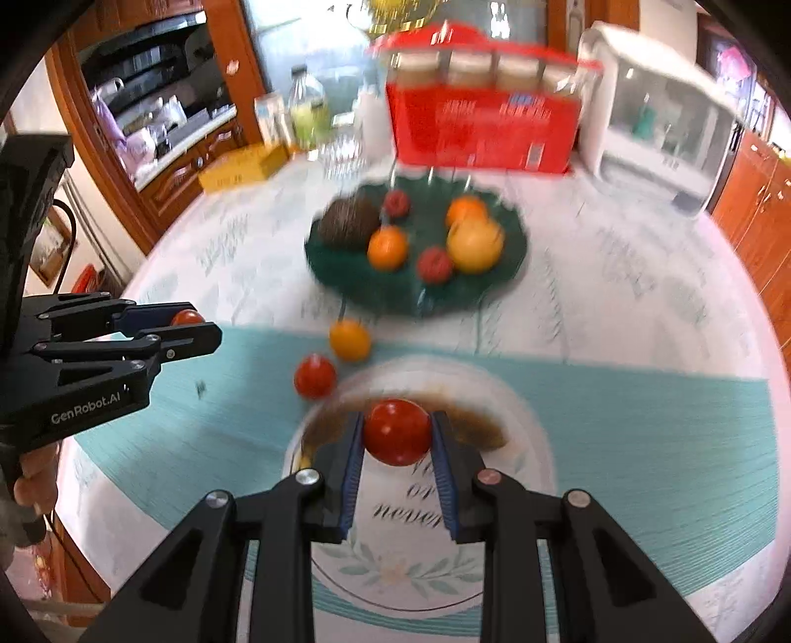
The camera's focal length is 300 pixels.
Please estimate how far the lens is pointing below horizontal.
54°
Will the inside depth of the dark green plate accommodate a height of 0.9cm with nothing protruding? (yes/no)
yes
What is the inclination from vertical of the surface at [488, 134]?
7°
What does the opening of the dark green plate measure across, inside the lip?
21.4cm
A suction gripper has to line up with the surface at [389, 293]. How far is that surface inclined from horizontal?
20°
